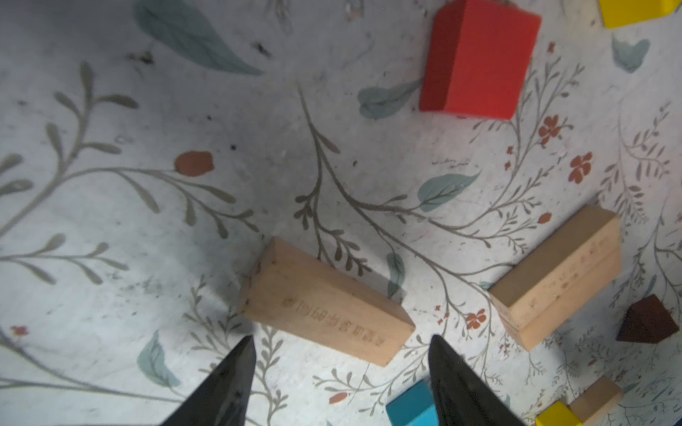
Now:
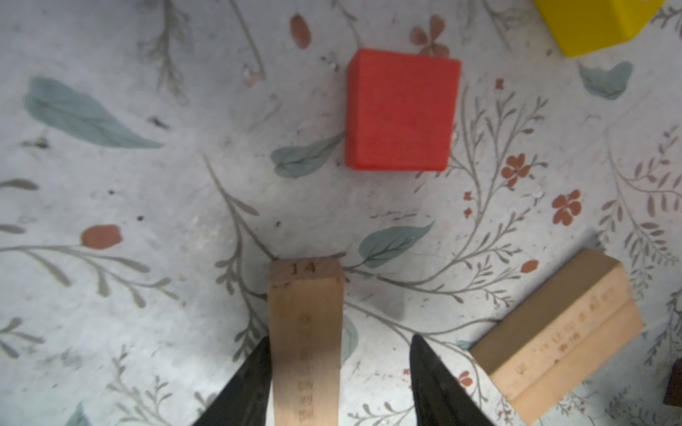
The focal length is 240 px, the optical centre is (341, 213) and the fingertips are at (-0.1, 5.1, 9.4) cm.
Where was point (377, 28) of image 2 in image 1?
out of view
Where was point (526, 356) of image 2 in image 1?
[537, 292]
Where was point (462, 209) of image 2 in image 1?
[503, 162]
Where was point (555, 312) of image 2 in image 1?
[564, 254]
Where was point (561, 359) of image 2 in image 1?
[561, 295]
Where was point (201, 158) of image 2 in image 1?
[297, 90]
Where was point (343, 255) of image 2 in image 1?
[404, 197]
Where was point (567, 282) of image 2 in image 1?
[573, 231]
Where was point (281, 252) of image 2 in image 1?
[353, 191]
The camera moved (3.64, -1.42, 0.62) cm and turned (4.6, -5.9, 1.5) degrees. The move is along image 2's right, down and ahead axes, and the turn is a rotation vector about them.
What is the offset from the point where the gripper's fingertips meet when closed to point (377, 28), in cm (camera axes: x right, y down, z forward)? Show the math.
In image 1: out of view, so can't triangulate
Depth by eye: about 7.5 cm
Right of the camera: about 1.1 cm
Down from the camera: about -5.4 cm
From the fingertips = (right, down, depth) - fingertips = (1.1, -5.4, 7.5) - (-0.1, 5.1, 9.4) = (1.2, -10.5, -1.9) cm
Between the fingers? no
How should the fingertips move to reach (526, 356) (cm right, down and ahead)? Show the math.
In image 1: (537, 292)
Lens distortion: small
Without the rotation = (537, 292) rotated by (-4.6, 5.9, -1.5) degrees = (592, 317)
Parallax in x = 592 - 526 = 66 px
Pixels from centre = 592 - 341 = 251 px
Depth = (focal length * move right - pixels from centre * move ahead) / parallax = (240 * 3.64 - 251 * 0.62) / 66 = (873.6 - 155.62) / 66 = 717.98 / 66 = 10.9 cm
Right of the camera: about 8.4 cm
Down from the camera: about 6.1 cm
From the fingertips = (right, down, depth) - fingertips = (8.4, 6.1, 10.9) - (-0.1, 5.1, 9.4) = (8.5, 1.0, 1.5) cm
Between the fingers? no
